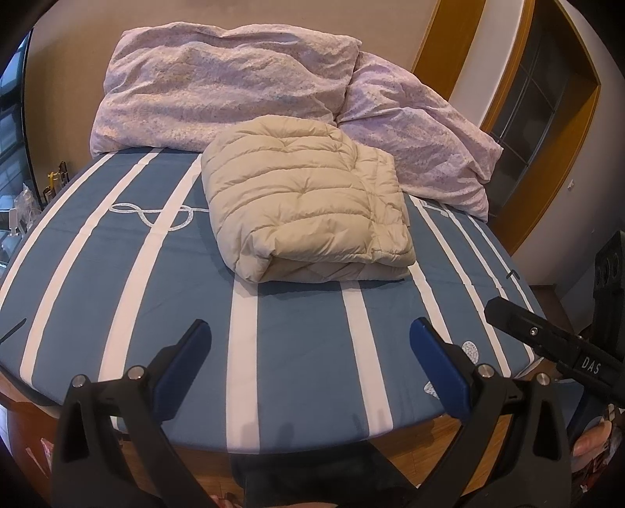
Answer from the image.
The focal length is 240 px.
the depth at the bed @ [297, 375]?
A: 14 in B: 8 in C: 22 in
B: 8 in
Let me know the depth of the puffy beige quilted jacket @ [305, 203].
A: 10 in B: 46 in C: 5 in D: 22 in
A: 10 in
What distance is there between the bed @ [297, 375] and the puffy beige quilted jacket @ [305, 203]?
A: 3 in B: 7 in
B: 7 in
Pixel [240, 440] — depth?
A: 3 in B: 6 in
B: 6 in
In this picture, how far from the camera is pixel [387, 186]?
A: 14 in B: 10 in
A: 14 in
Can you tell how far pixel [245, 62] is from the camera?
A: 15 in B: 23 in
A: 15 in
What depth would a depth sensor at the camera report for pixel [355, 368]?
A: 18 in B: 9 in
B: 9 in
